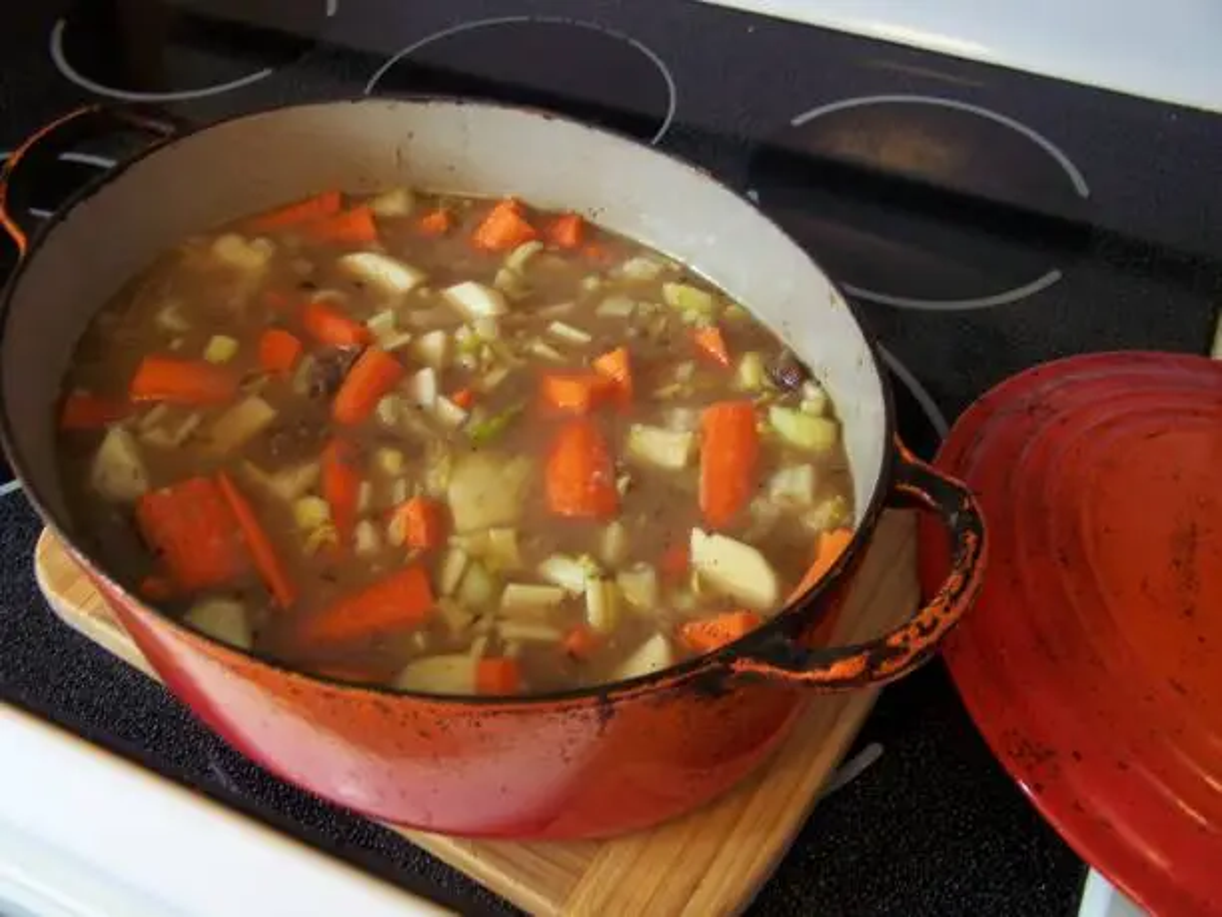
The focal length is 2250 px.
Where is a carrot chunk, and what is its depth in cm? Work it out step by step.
Location: (372, 610)
Endpoints: (296, 640), (430, 588)
Size in pixels = √((430 − 296)² + (640 − 588)²) = 144 px
Actual size ≈ 5.2 cm
Depth = focal length × actual size ÷ size in pixels = 2250 × 5.2 ÷ 144 = 81.2 cm
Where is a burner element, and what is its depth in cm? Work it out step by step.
Location: (923, 200)
Endpoints: (751, 164), (1087, 232)
Size in pixels = √((1087 − 751)² + (232 − 164)²) = 343 px
Actual size ≈ 16.1 cm
Depth = focal length × actual size ÷ size in pixels = 2250 × 16.1 ÷ 343 = 105.6 cm
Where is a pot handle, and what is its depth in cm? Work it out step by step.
Location: (917, 626)
Endpoints: (813, 688), (977, 504)
Size in pixels = √((977 − 813)² + (688 − 504)²) = 246 px
Actual size ≈ 7.9 cm
Depth = focal length × actual size ÷ size in pixels = 2250 × 7.9 ÷ 246 = 72.3 cm
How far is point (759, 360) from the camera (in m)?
0.93
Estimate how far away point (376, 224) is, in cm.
98.1
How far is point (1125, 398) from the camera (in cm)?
91.9
